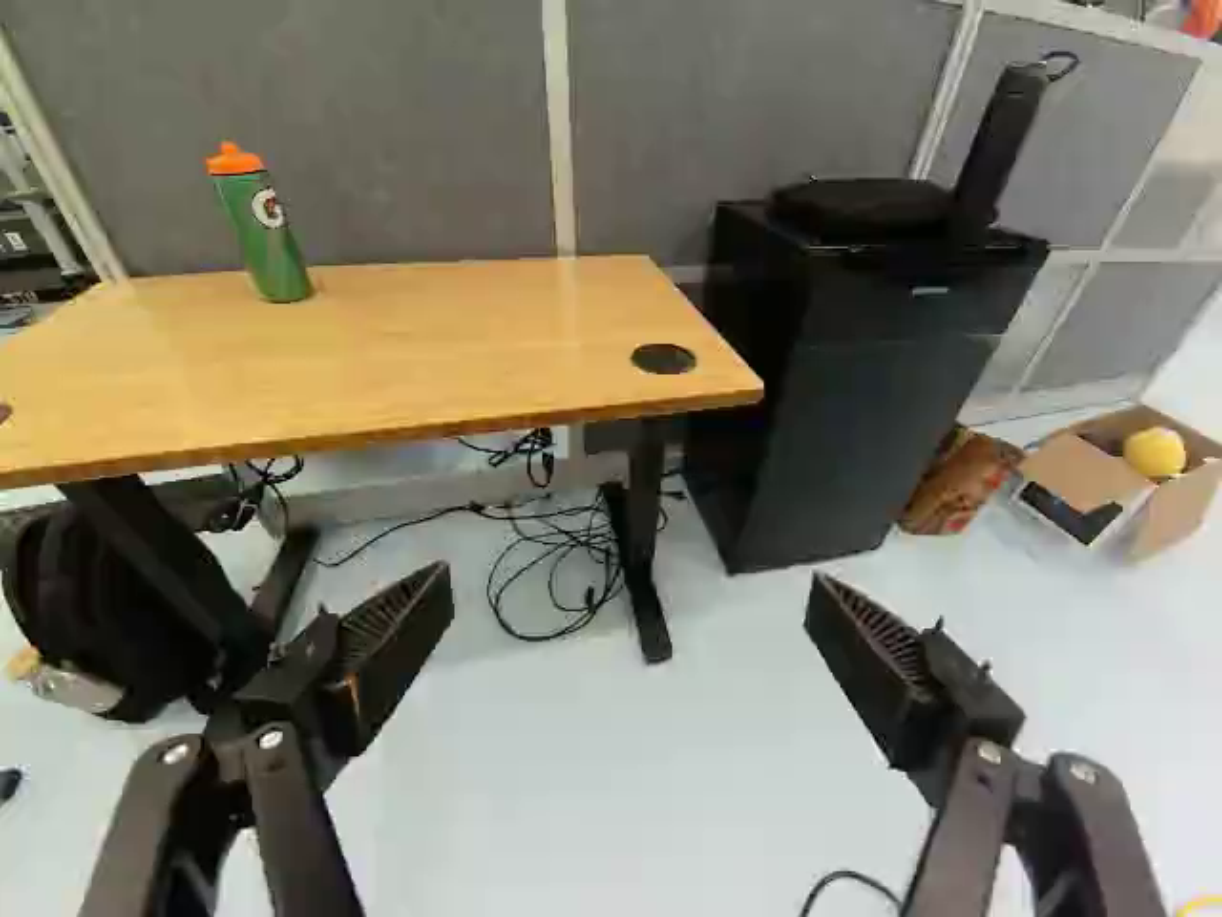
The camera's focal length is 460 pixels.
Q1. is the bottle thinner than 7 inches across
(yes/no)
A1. Yes

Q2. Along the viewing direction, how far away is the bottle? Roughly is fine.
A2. ~27 inches

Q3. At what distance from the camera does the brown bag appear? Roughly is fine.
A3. ~48 inches

